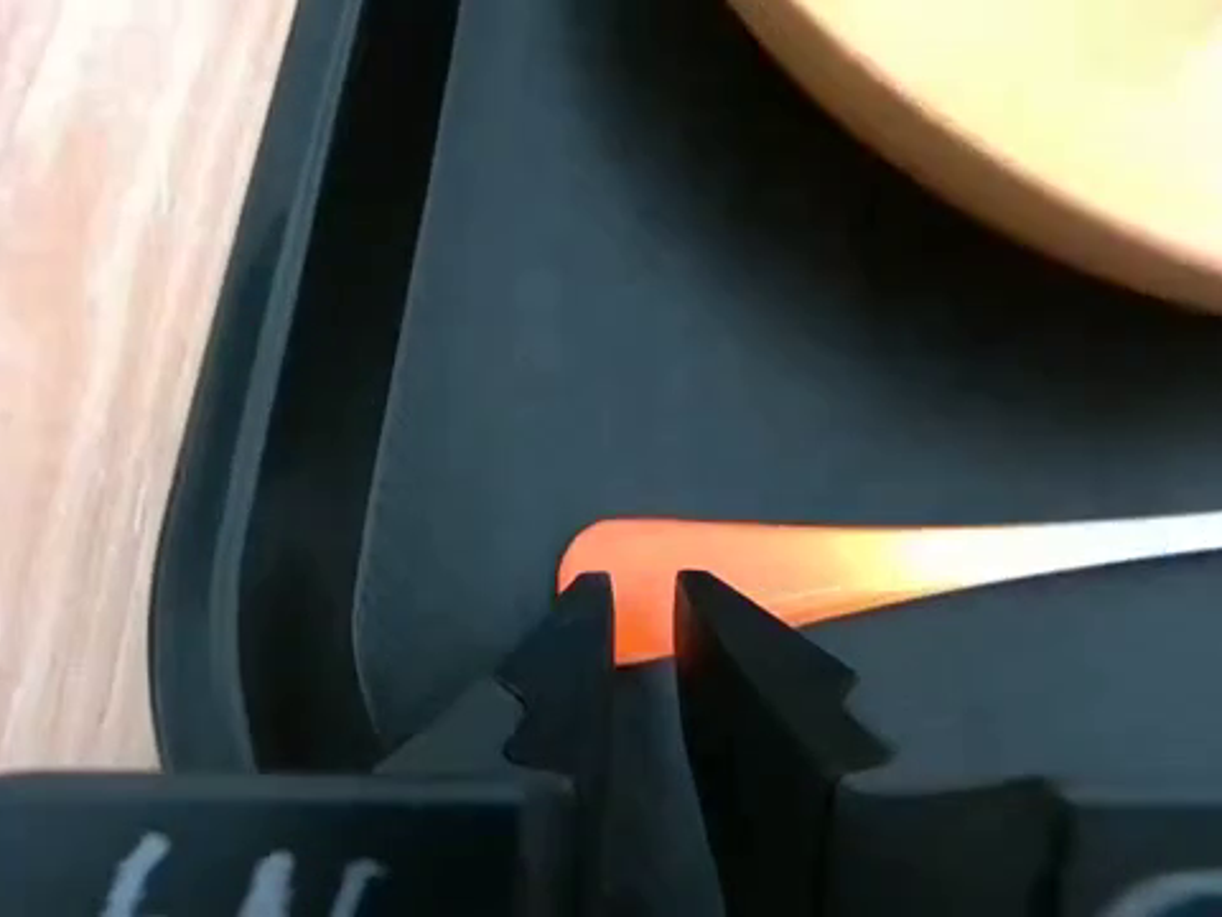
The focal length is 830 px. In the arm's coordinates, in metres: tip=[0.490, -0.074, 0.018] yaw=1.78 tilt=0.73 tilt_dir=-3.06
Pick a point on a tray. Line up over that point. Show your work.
Tray: at (288, 434)
Where the gripper would land: (619, 615)
Offset right in the picture ≈ -0.047 m
Offset up in the picture ≈ 0.020 m
Picture right, in the arm's axes = (cos(yaw), sin(yaw)) = (cos(1.78), sin(1.78)) = (-0.208, 0.978)
Picture up, in the arm's axes = (-sin(yaw), cos(yaw)) = (-0.978, -0.208)
Move = offset right * picture right + offset up * picture up = -0.047 * (-0.208, 0.978) + 0.020 * (-0.978, -0.208) = (-0.010, -0.050) m
Target = tip + move = (0.490, -0.074) + (-0.010, -0.050) = (0.480, -0.124) m
Length of the move = sqrt((-0.010)^2 + (-0.050)^2) = 0.051 m
Already lined up (within 0.02 m)? 0.051 >= 0.02, so no
